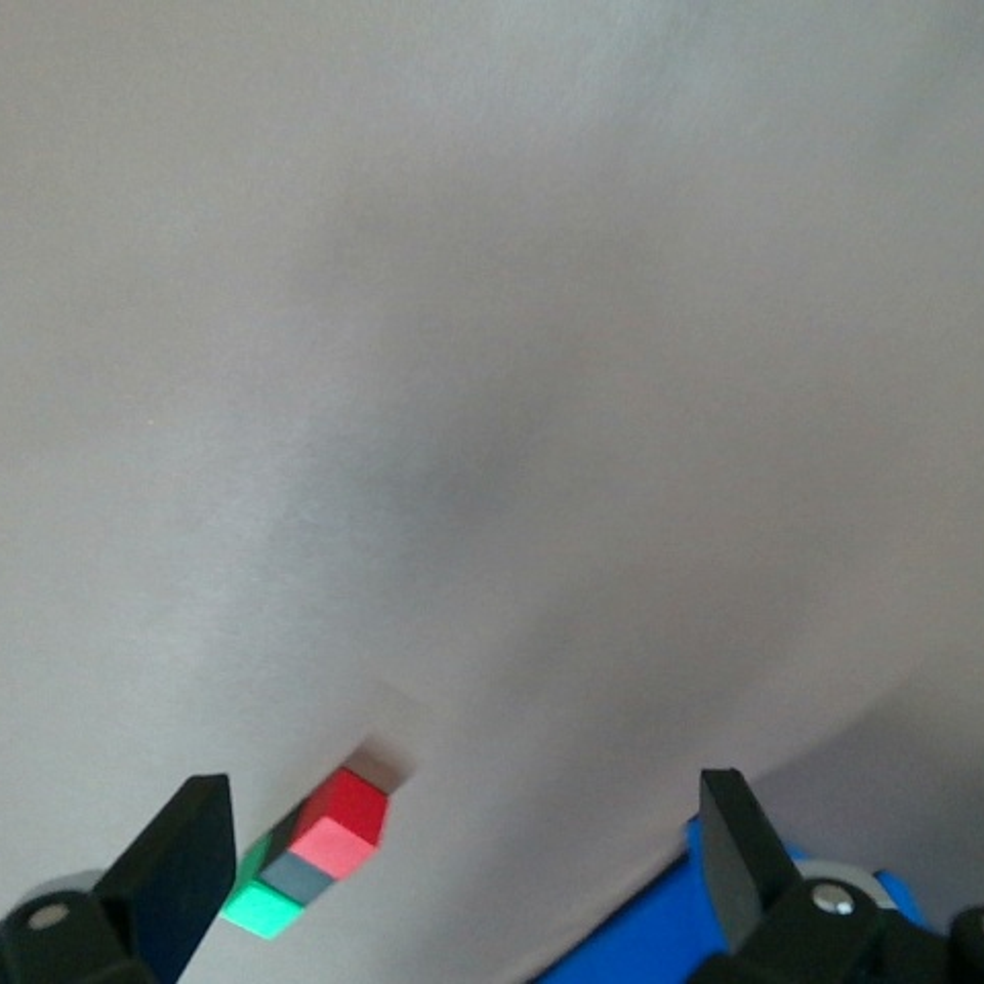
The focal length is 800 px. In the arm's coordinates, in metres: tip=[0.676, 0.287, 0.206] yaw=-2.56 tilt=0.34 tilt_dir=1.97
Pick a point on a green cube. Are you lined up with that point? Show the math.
Green cube: pixel (261, 911)
Spot straight below the gripper: (519, 427)
Gap right in the picture ≈ -0.143 m
Gap up in the picture ≈ -0.272 m
Picture right, in the arm's axes = (cos(yaw), sin(yaw)) = (cos(-2.56), sin(-2.56)) = (-0.836, -0.549)
Picture up, in the arm's axes = (-sin(yaw), cos(yaw)) = (0.549, -0.836)
Move = gap right * picture right + gap up * picture up = -0.143 * (-0.836, -0.549) + (-0.272) * (0.549, -0.836) = (-0.030, 0.306) m
New position = tip + move = (0.676, 0.287) + (-0.030, 0.306) = (0.646, 0.593) m
Distance to move = sqrt((-0.030)^2 + 0.306^2) = 0.307 m
Lined up (within 0.02 m)? 0.307 >= 0.02, so no
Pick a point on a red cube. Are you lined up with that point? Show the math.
Red cube: pixel (339, 829)
Spot straight below the gripper: (519, 427)
Gap right in the picture ≈ -0.092 m
Gap up in the picture ≈ -0.206 m
Picture right, in the arm's axes = (cos(yaw), sin(yaw)) = (cos(-2.56), sin(-2.56)) = (-0.836, -0.549)
Picture up, in the arm's axes = (-sin(yaw), cos(yaw)) = (0.549, -0.836)
Move = gap right * picture right + gap up * picture up = -0.092 * (-0.836, -0.549) + (-0.206) * (0.549, -0.836) = (-0.036, 0.223) m
New position = tip + move = (0.676, 0.287) + (-0.036, 0.223) = (0.640, 0.510) m
Distance to move = sqrt((-0.036)^2 + 0.223^2) = 0.226 m
Lined up (within 0.02 m)? 0.226 >= 0.02, so no
